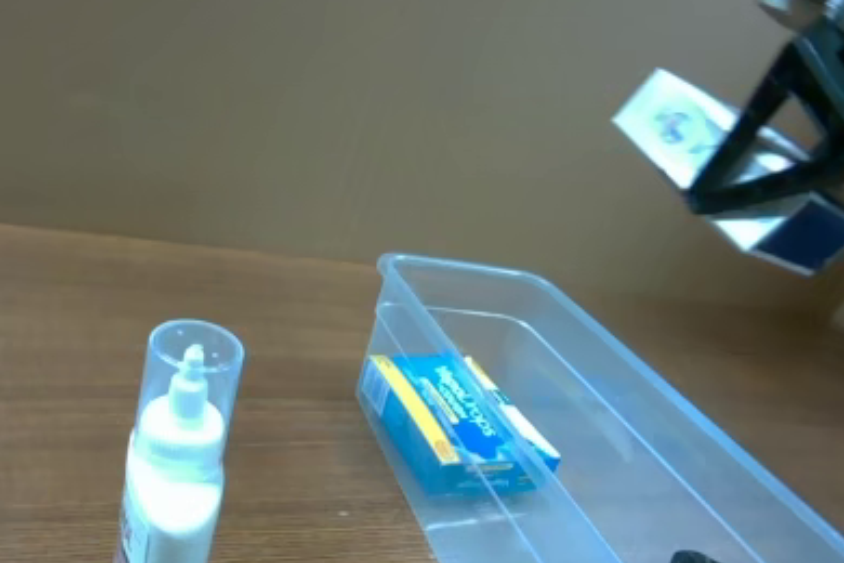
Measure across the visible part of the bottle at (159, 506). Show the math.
True size ~ 3.0 cm
Endpoints: (122, 501), (216, 515)
Size in the image = sqrt((216 - 122)**2 + (515 - 501)**2) = 95 px
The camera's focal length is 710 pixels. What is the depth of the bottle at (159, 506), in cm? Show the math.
Distance = focal length * true size / size in the image = 710 * 3.0 / 95 = 22.4 cm
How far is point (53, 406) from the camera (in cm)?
38.9
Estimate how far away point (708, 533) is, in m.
0.349
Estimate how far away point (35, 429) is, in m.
0.370
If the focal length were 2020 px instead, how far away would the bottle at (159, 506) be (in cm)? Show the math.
Distance = focal length * true size / size in the image = 2020 * 3.0 / 95 = 63.8 cm
